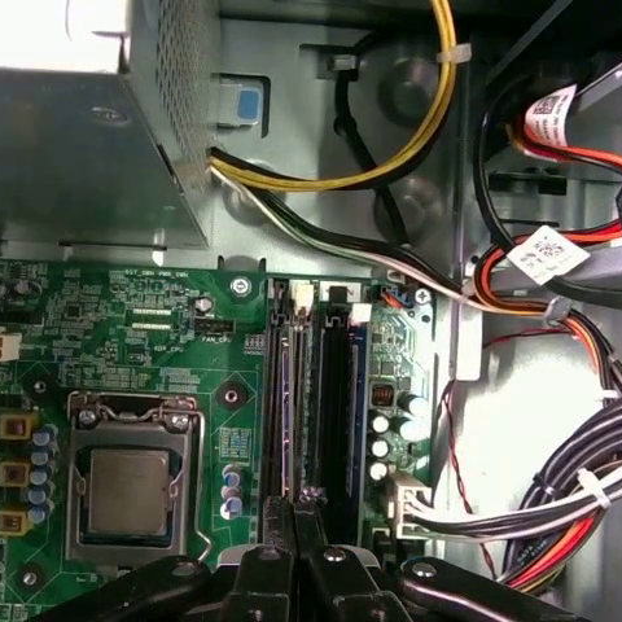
Q: I'd like to know the width of the silver CPU. (Unit: mm)
A: 30
Q: How far from the camera would you say the grey power supply is in mm?
A: 83
Q: Tell me how far it is between the grey power supply at (4, 130) and the silver CPU at (130, 493). (Unit: mm)
A: 149
Q: Work out how far the silver CPU is from the camera's viewpoint. (Unit: mm)
A: 195
